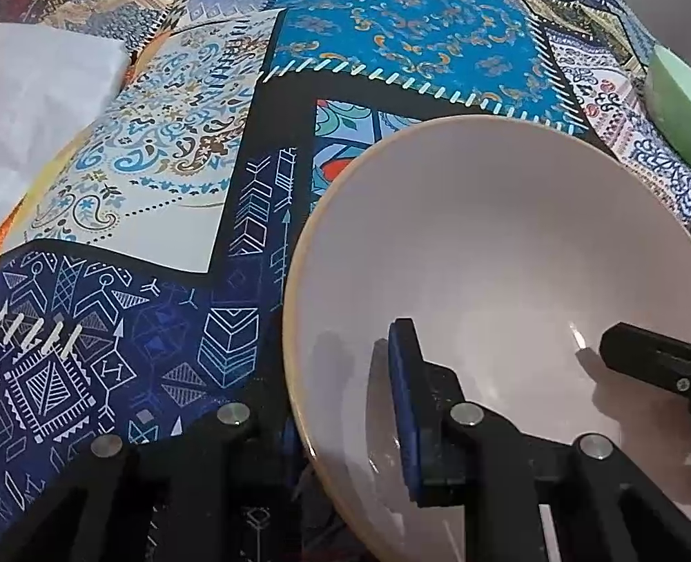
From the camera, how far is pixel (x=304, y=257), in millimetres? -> About 99 millimetres
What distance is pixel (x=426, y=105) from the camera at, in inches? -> About 8.5 inches
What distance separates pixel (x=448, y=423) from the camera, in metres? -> About 0.078 metres
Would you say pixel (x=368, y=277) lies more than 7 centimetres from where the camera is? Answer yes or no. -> Yes
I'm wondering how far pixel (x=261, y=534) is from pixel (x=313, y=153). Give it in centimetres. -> About 14.8 centimetres
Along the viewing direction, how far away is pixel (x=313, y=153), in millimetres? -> About 177 millimetres
